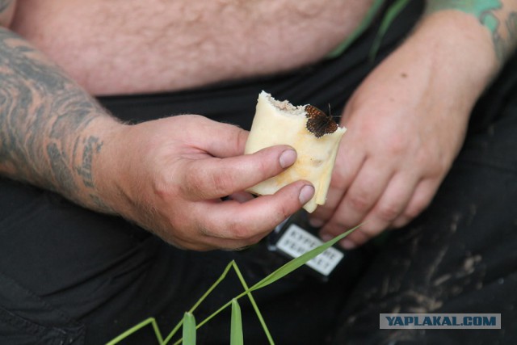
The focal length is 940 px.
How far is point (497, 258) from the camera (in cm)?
85.8
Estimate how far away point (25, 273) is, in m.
0.821
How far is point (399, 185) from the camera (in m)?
0.879
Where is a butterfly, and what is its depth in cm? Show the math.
Pixel: (319, 122)
Edges: (305, 109), (332, 132)
Apparent size = sqrt((332 - 305)^2 + (132 - 109)^2) = 35 px
Real size ≈ 2.7 cm
Depth = focal length * real size / apparent size = 940 * 2.7 / 35 = 72.5 cm
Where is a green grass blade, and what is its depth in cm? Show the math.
Pixel: (299, 262)
Edges: (250, 290), (359, 225)
Apparent size = sqrt((359 - 250)^2 + (290 - 225)^2) = 127 px
Real size ≈ 9.2 cm
Depth = focal length * real size / apparent size = 940 * 9.2 / 127 = 68.1 cm
